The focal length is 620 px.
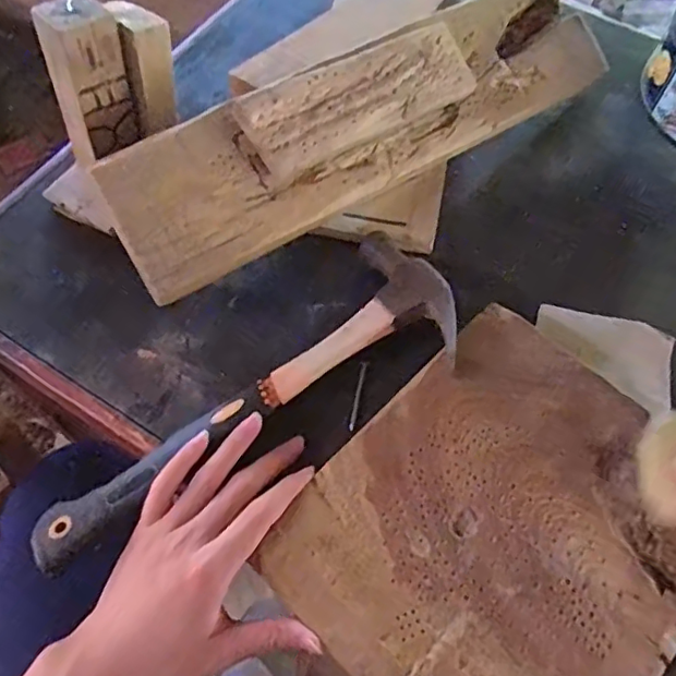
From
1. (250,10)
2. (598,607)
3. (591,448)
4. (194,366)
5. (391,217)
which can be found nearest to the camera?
(598,607)

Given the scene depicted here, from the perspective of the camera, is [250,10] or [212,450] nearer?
[212,450]

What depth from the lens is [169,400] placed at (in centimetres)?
45.7

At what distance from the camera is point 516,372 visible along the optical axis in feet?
1.45

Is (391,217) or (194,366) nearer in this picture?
(194,366)

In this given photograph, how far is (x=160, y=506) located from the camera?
39.9 cm

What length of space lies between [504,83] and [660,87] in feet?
0.52

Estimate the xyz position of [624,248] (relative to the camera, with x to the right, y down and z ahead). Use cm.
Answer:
(24.6, -7.7, 53.2)

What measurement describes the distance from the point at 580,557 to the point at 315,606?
6.52 inches

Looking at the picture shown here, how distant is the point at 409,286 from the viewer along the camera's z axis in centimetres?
45.7

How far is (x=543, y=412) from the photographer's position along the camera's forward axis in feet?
1.40

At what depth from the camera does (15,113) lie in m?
1.57

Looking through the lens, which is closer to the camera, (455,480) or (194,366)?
(455,480)

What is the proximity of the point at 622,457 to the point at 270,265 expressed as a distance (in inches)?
11.47

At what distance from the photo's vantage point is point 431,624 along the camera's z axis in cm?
36.8

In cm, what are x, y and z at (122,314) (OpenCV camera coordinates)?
(-16.9, -1.8, 48.4)

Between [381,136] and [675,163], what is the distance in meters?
0.28

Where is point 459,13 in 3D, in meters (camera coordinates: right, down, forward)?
(0.100, -0.268, 0.511)

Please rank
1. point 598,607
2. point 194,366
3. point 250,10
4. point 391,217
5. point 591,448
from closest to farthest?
point 598,607 → point 591,448 → point 194,366 → point 391,217 → point 250,10

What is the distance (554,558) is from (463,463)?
0.257 ft

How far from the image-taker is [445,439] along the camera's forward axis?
41.9 cm

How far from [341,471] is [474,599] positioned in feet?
0.37

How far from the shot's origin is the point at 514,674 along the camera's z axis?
1.173 feet
